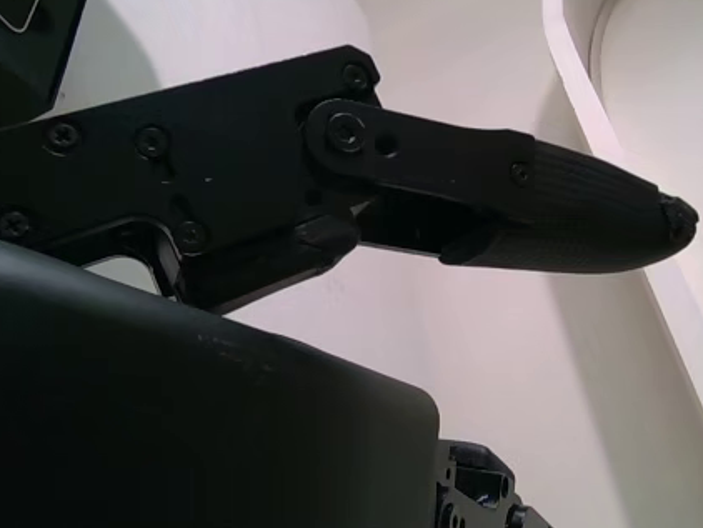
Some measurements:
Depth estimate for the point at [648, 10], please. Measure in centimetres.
103.6 centimetres

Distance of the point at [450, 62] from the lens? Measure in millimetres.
1200 millimetres

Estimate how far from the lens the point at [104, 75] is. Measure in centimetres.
37.9 centimetres

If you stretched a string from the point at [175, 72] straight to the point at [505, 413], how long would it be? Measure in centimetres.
64.3 centimetres

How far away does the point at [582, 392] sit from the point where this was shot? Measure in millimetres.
858 millimetres

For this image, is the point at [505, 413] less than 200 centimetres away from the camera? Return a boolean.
True

